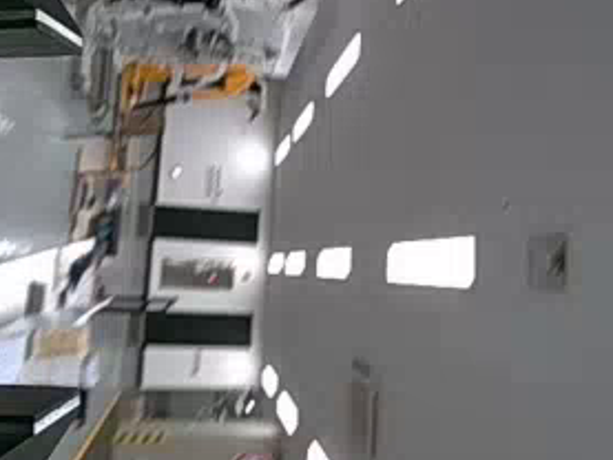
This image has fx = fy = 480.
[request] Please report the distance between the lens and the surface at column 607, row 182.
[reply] Around 182.9 cm
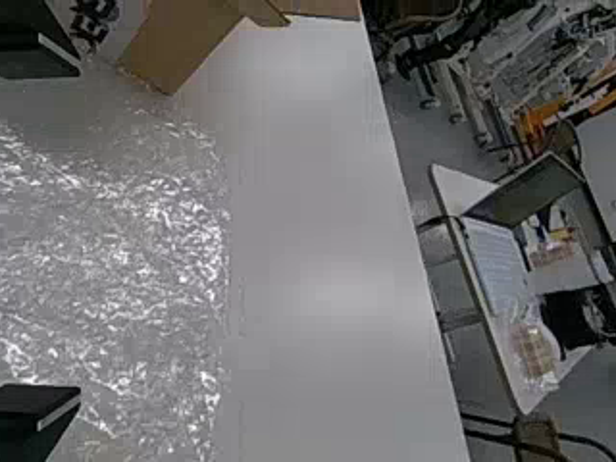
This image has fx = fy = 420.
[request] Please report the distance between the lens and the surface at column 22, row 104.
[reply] Around 23.1 cm
